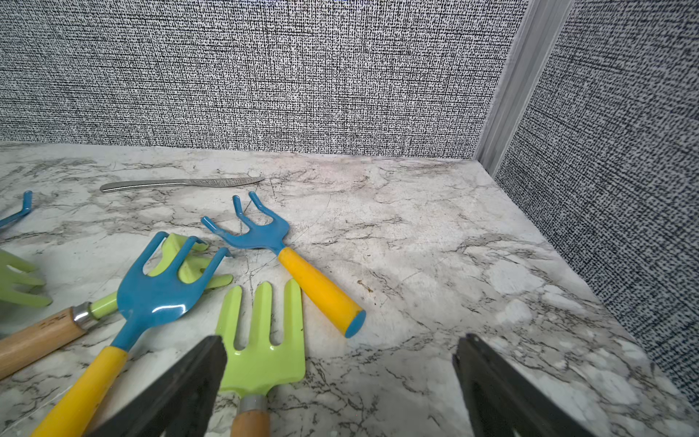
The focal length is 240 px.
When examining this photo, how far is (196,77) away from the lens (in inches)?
16.75

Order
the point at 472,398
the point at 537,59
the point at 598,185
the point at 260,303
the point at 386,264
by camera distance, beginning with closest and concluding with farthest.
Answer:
the point at 472,398 < the point at 260,303 < the point at 386,264 < the point at 598,185 < the point at 537,59

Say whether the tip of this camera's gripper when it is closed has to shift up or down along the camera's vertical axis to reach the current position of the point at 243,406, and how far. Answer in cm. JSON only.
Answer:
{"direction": "down", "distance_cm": 6.6}

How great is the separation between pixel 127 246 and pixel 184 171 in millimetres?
164

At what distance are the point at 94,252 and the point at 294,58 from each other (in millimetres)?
368

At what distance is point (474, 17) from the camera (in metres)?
0.379

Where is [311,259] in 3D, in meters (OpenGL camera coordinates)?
(-0.032, -0.049, -0.270)

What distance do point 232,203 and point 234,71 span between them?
0.748 ft

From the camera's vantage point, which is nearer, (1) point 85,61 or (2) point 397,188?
(2) point 397,188

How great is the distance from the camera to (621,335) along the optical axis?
0.695 feet

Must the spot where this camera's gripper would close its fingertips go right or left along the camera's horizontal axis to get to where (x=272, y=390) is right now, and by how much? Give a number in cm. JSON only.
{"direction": "left", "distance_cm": 5.0}

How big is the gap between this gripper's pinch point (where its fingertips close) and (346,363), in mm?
113

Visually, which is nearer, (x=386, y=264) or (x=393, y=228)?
(x=386, y=264)

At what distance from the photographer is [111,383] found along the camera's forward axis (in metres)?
0.167

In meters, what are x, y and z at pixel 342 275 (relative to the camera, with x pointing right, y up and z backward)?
(0.002, -0.062, -0.255)

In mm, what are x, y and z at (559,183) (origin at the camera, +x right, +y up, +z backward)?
(311, 37, -346)

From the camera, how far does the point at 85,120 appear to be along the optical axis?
462 millimetres

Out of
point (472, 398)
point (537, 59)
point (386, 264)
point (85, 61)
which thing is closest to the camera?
point (472, 398)

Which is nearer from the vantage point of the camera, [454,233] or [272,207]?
[454,233]

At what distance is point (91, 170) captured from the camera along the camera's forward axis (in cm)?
40.1

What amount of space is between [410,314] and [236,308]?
0.155 m

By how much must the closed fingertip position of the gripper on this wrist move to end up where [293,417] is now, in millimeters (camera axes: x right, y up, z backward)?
(-32, -79, -70)

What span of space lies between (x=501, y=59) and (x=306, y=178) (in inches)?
14.69

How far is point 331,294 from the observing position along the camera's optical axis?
208 millimetres

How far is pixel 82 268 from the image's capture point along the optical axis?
0.829 feet

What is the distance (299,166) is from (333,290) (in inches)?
10.52

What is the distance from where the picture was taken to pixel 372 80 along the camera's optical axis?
41.9cm
